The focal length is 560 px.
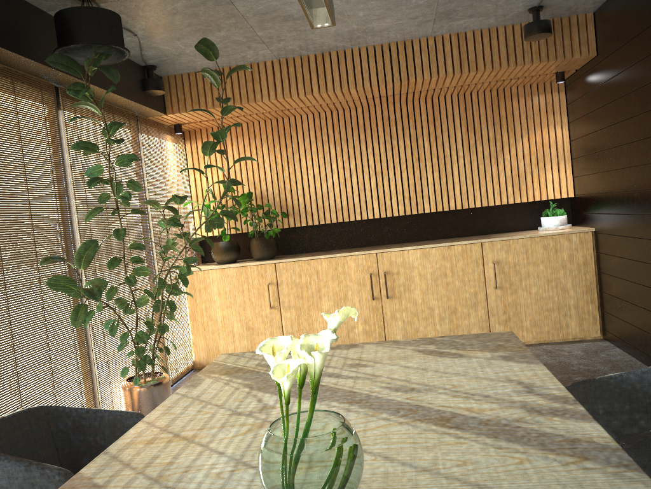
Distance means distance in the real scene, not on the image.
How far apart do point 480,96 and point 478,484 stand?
20.2ft

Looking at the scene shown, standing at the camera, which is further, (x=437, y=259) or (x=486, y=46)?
(x=437, y=259)

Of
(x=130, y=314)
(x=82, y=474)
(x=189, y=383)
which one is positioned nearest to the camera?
(x=82, y=474)

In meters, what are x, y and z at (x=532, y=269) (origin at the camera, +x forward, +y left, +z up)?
(6.48, -2.38, -0.28)

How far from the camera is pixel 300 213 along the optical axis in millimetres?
7590

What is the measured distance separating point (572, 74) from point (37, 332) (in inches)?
242

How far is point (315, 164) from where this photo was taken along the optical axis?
732 centimetres

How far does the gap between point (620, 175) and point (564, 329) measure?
1922 mm

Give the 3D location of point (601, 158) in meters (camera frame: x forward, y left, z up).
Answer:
(5.95, -2.91, 0.90)

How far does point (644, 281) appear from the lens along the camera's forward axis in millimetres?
5191

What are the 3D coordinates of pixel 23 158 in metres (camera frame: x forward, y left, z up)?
(4.20, 2.25, 0.64)

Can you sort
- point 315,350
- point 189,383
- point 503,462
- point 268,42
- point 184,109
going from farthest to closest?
point 184,109 → point 268,42 → point 189,383 → point 503,462 → point 315,350

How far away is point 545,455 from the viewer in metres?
1.73

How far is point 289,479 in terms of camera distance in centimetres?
143

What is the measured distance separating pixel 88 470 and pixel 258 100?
4.84 m

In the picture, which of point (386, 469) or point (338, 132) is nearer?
point (386, 469)

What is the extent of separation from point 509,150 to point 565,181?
2.57 feet

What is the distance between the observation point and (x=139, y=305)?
18.7 feet

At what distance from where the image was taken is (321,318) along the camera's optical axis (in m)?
6.83

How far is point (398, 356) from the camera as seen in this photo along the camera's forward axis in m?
3.09

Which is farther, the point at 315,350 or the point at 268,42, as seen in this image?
the point at 268,42

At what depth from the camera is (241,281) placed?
6918mm

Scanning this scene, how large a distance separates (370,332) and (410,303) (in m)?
0.58
